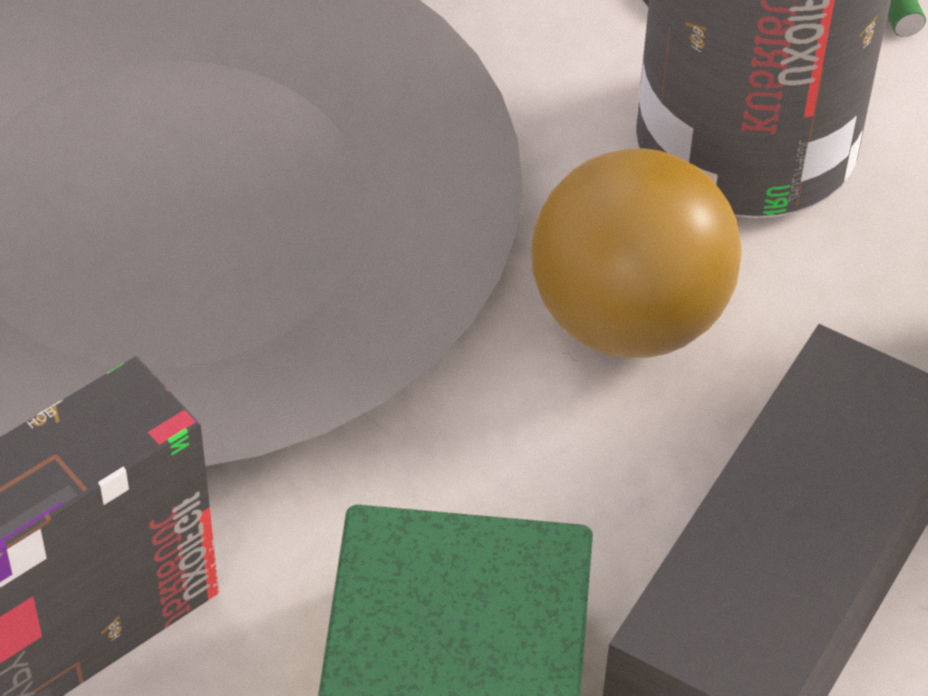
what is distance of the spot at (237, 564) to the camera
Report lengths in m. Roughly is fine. 0.65 m
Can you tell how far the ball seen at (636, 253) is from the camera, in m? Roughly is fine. 0.65 m
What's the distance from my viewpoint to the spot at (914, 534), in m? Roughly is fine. 0.64 m
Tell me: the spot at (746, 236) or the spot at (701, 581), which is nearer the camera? the spot at (701, 581)
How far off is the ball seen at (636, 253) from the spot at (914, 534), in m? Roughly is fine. 0.10 m
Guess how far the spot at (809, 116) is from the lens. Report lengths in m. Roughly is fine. 0.69 m
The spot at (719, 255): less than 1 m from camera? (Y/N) Y
